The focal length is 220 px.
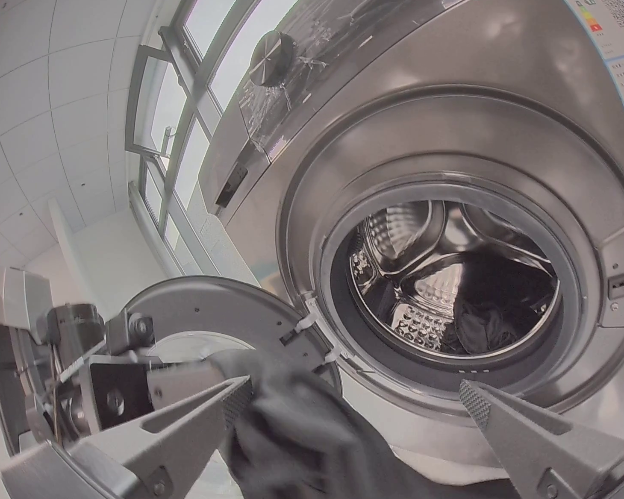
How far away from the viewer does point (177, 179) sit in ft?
7.722

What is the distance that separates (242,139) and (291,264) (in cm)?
18.6

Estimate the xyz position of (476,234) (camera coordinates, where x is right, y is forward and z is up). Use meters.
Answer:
(0.334, 0.380, 0.037)

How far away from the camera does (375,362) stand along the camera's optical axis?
12.58 inches

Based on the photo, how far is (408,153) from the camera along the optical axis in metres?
0.168

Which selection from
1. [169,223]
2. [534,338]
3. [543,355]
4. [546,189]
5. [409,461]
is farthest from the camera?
[169,223]

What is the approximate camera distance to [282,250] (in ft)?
1.093

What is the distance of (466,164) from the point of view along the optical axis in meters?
0.141

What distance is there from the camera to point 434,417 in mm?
276

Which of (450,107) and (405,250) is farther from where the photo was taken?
(405,250)

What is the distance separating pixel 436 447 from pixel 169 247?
4.099 metres

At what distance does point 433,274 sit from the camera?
0.492 m

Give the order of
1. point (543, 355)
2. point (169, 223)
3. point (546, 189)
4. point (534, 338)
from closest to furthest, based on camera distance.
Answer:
point (546, 189), point (543, 355), point (534, 338), point (169, 223)

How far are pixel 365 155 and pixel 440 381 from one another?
1.107 ft

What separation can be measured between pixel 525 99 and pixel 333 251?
0.233 metres

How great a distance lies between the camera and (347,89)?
0.166 meters

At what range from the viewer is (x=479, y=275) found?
1.304ft

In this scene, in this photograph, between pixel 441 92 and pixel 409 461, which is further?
pixel 409 461

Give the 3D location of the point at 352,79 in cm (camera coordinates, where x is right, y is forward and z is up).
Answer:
(2.8, 15.8, 14.2)

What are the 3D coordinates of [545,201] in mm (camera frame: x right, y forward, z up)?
(169, 108, 41)

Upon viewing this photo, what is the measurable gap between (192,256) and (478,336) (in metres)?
2.911

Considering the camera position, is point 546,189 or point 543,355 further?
point 543,355

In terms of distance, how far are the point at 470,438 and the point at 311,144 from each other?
0.520 meters
